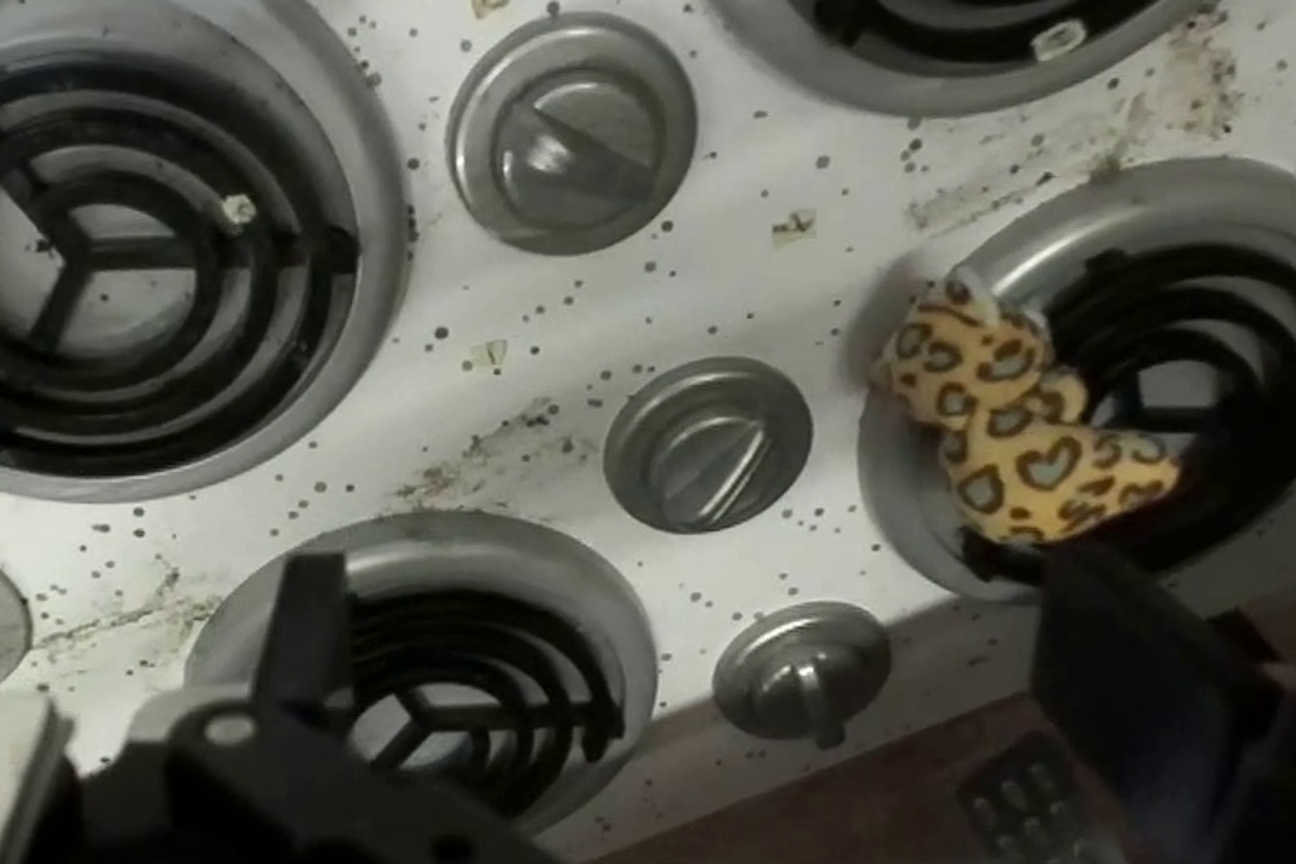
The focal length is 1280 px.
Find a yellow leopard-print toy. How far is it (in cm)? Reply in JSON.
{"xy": [1014, 420], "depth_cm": 27.5}
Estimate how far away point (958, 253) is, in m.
0.306
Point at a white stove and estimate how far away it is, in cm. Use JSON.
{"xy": [849, 182], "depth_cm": 28.9}
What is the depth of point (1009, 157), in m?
0.291
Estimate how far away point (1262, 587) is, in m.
0.390
